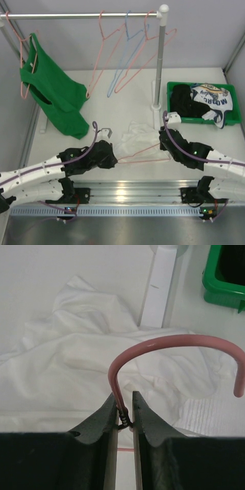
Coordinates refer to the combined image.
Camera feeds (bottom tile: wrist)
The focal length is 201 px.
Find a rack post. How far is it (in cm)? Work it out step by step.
Position in the image: (159, 281)
Endpoints: (148, 283), (169, 287)
Size in the image = √((169 − 148)² + (287 − 283)²) = 21 px
True size ≈ 3.0 cm
Depth = focal length × true size / size in the image = 201 × 3.0 / 21 = 28.7 cm
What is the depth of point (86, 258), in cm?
31.3
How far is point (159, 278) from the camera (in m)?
0.28
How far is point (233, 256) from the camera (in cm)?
23.5
